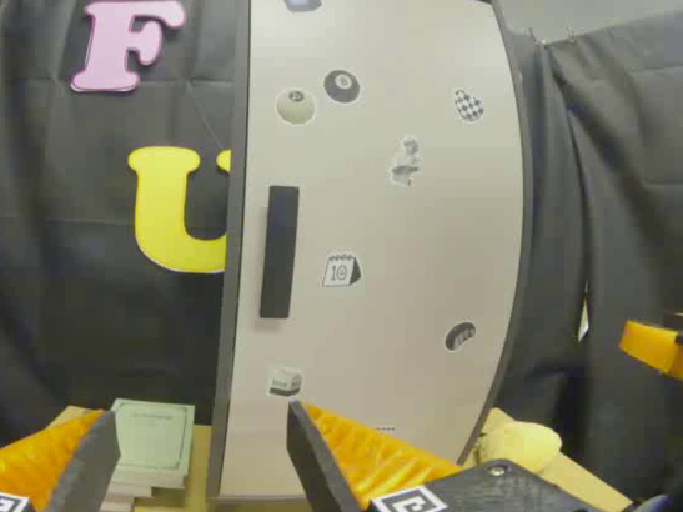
(1) Depth to the black handle seen at (280, 252), please.
Options: 18.5 cm | 38.4 cm
Solution: 38.4 cm
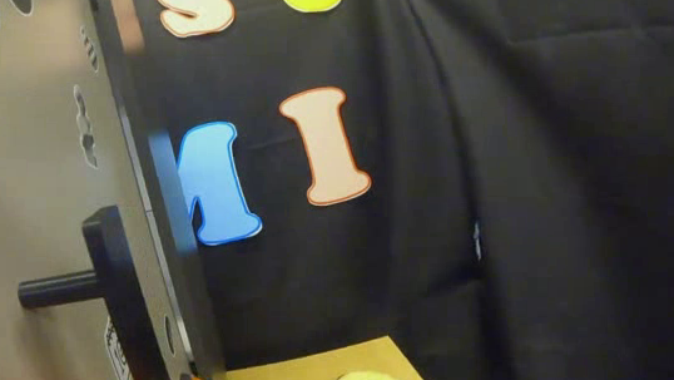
(2) Depth to the point at (33, 304), please.
Options: 4.9 cm | 17.0 cm | 9.1 cm
Solution: 9.1 cm
